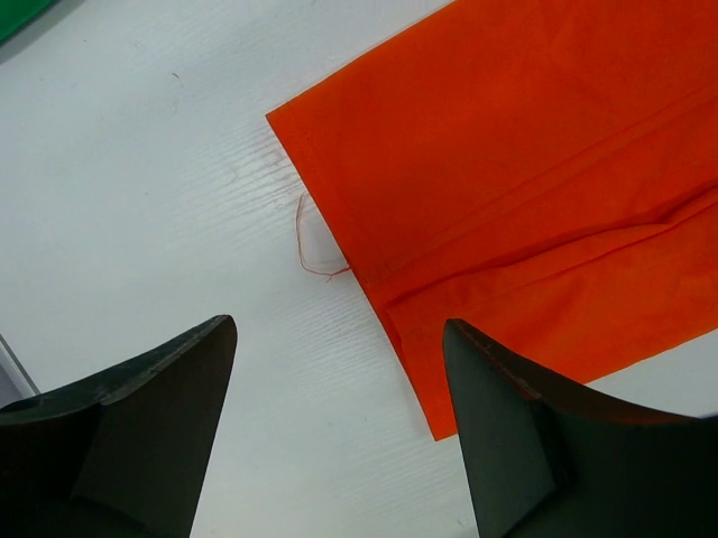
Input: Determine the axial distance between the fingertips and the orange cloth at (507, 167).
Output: About 133mm.
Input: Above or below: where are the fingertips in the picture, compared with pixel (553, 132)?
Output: Below.
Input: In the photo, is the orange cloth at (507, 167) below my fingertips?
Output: No.
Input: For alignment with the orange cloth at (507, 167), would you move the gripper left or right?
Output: Right.
